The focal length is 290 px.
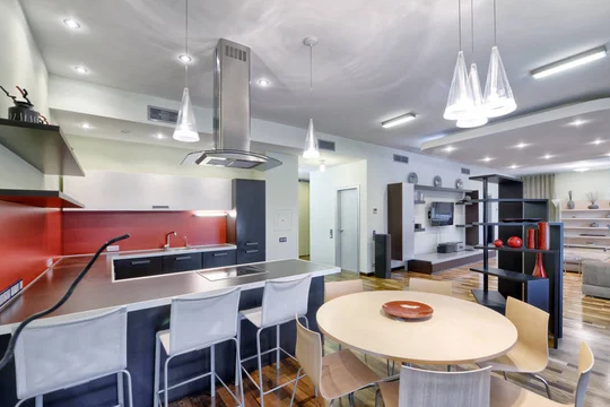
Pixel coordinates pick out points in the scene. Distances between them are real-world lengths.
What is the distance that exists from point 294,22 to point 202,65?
1.21 m

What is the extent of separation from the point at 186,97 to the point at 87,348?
2008 millimetres

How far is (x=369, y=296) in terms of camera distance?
233 centimetres

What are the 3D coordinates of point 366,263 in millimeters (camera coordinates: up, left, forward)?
(-1354, -1385, 6317)

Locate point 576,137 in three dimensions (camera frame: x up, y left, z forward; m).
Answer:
(1.12, -4.63, 4.74)

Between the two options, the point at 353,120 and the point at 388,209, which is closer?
the point at 353,120

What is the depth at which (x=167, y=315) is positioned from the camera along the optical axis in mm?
2230

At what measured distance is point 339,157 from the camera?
20.5ft

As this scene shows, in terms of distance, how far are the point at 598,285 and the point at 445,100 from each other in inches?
160

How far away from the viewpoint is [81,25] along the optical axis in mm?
2455

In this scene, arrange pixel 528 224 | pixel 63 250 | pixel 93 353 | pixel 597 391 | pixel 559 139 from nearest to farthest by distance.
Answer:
pixel 93 353 < pixel 597 391 < pixel 528 224 < pixel 63 250 < pixel 559 139

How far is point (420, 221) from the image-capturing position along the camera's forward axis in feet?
25.1

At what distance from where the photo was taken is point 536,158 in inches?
262

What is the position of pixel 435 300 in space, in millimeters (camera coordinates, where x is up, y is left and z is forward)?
(-776, -1049, 2244)

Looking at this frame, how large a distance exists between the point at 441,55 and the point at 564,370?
3.22 meters

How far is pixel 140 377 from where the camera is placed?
211 cm

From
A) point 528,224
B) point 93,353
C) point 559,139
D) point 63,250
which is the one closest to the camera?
point 93,353

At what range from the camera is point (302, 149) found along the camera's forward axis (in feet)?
17.3

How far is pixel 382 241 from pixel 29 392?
5506 millimetres

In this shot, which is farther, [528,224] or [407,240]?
[407,240]

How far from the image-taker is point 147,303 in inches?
74.4

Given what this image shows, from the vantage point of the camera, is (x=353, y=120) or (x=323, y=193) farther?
(x=323, y=193)

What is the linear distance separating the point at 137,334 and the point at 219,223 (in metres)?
3.10
